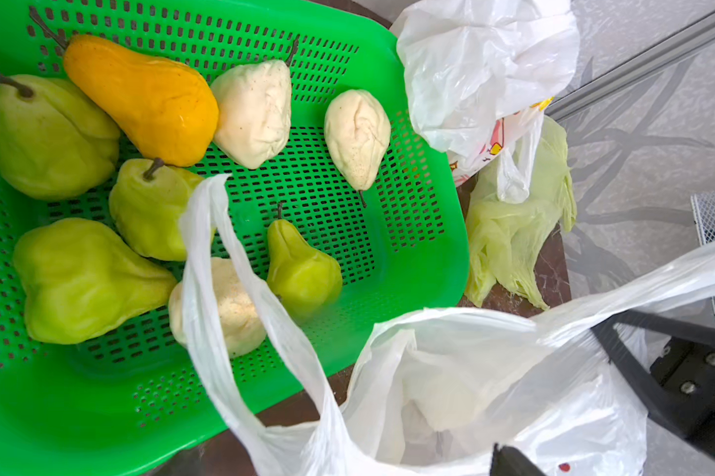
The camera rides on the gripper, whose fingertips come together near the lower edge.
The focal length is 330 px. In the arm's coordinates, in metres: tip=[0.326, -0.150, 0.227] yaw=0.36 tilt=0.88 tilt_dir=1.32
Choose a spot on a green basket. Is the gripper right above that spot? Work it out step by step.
Green basket: pixel (57, 418)
Spot straight below the gripper: (281, 435)
Gap right in the picture: about -0.079 m
Gap up in the picture: about -0.001 m
Picture right, in the arm's axes = (cos(yaw), sin(yaw)) = (cos(0.36), sin(0.36)) = (0.936, 0.352)
Picture up, in the arm's axes = (-sin(yaw), cos(yaw)) = (-0.352, 0.936)
Move = gap right * picture right + gap up * picture up = -0.079 * (0.936, 0.352) + (-0.001) * (-0.352, 0.936) = (-0.074, -0.029) m
New position = tip + move = (0.326, -0.150) + (-0.074, -0.029) = (0.252, -0.179) m
Distance to move = sqrt((-0.074)^2 + (-0.029)^2) = 0.079 m
Lined up (within 0.02 m)? 0.079 >= 0.02, so no
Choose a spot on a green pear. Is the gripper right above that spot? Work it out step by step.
Green pear: pixel (50, 135)
Spot straight below the gripper: (281, 435)
Gap right in the picture: about -0.100 m
Gap up in the picture: about 0.139 m
Picture right, in the arm's axes = (cos(yaw), sin(yaw)) = (cos(0.36), sin(0.36)) = (0.936, 0.352)
Picture up, in the arm's axes = (-sin(yaw), cos(yaw)) = (-0.352, 0.936)
Move = gap right * picture right + gap up * picture up = -0.100 * (0.936, 0.352) + 0.139 * (-0.352, 0.936) = (-0.143, 0.095) m
New position = tip + move = (0.326, -0.150) + (-0.143, 0.095) = (0.183, -0.055) m
Distance to move = sqrt((-0.143)^2 + 0.095^2) = 0.172 m
Lined up (within 0.02 m)? 0.172 >= 0.02, so no
